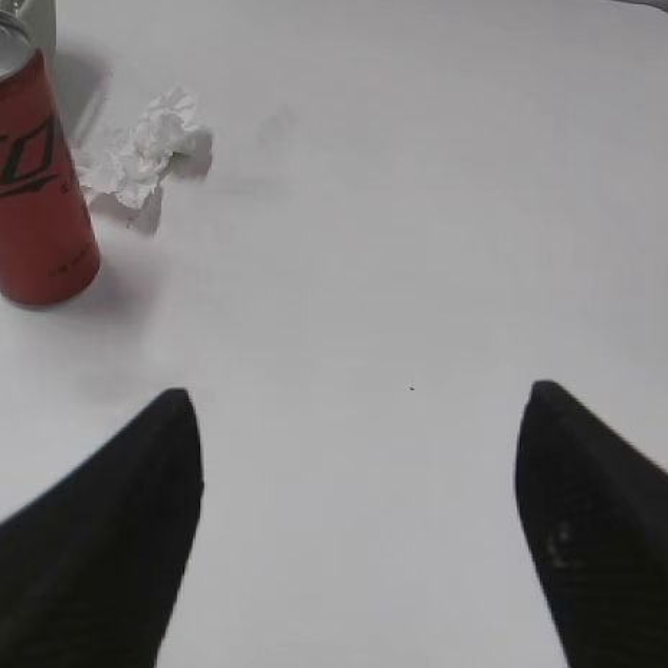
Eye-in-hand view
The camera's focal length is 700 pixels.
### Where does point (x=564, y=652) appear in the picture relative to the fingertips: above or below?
below

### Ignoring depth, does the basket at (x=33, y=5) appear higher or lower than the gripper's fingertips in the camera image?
higher

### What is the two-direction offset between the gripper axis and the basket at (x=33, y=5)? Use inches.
7.4in to the left, 2.2in up

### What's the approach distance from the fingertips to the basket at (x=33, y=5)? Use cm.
35.7cm

